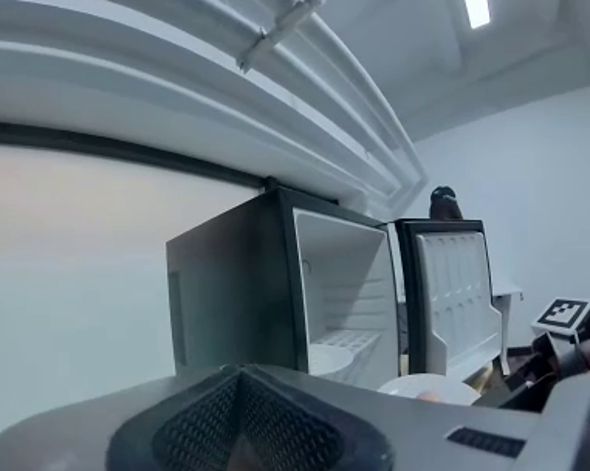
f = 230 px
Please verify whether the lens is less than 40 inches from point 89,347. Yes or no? yes
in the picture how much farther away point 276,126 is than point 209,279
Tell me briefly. 37.9 inches.
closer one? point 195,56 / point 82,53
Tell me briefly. Point 82,53, I think.
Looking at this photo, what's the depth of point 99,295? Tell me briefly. 25.8 inches from the camera.
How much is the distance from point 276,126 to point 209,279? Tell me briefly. It's about 46.9 inches.
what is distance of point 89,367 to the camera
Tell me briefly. Looks like 21.6 inches.
